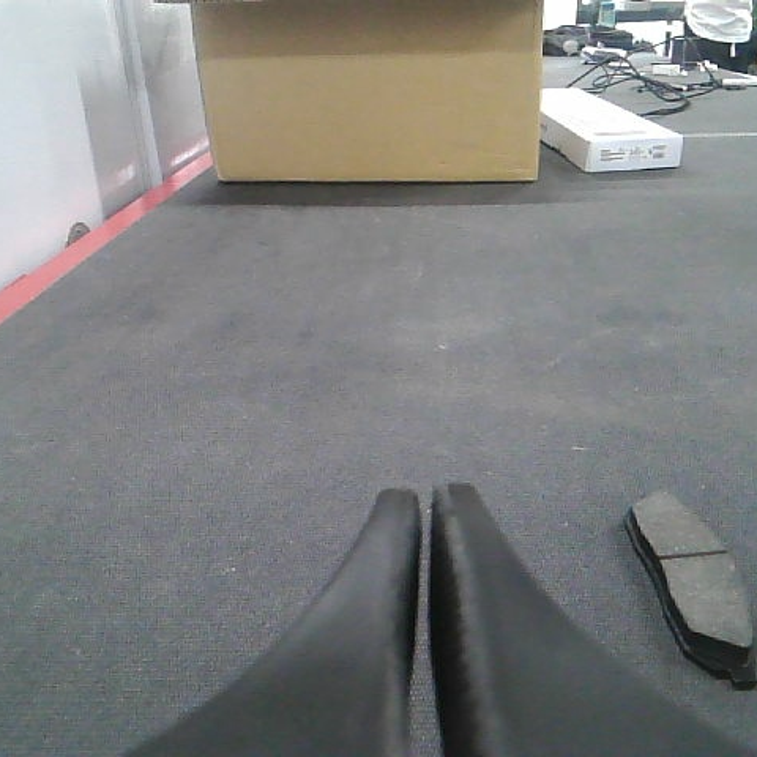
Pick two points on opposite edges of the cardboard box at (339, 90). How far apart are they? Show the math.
Physical span ≈ 44.6 cm
Opposite edges: (202, 90), (538, 90)
Span in pixels = 538 - 202 = 336 px
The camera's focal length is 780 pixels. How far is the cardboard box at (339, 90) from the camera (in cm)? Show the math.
Depth = focal length × physical span / span in pixels = 780 × 44.6 / 336 = 103.5 cm
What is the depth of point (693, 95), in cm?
182.9
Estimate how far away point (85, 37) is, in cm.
96.7
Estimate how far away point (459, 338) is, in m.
0.603
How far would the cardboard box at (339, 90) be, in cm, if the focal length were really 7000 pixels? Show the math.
Depth = focal length × physical span / span in pixels = 7000 × 44.6 / 336 = 929.2 cm
